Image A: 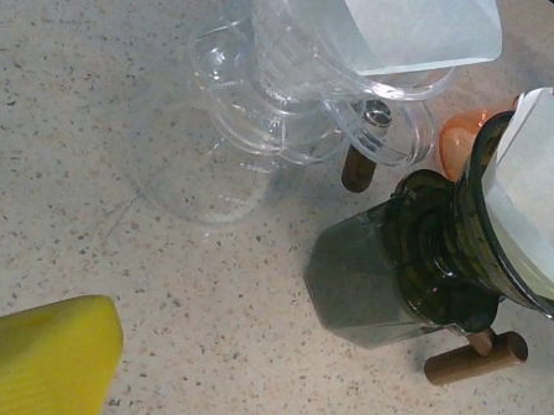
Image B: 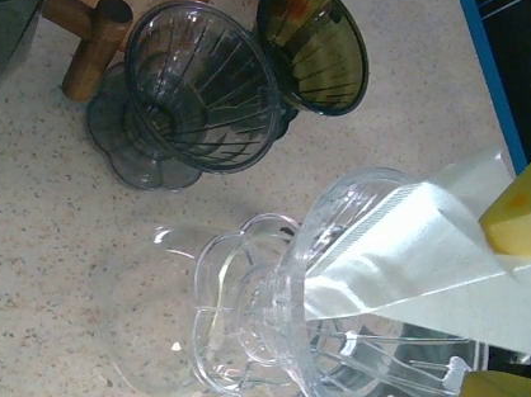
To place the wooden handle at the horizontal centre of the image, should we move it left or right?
right
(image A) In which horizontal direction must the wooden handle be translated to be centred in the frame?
left
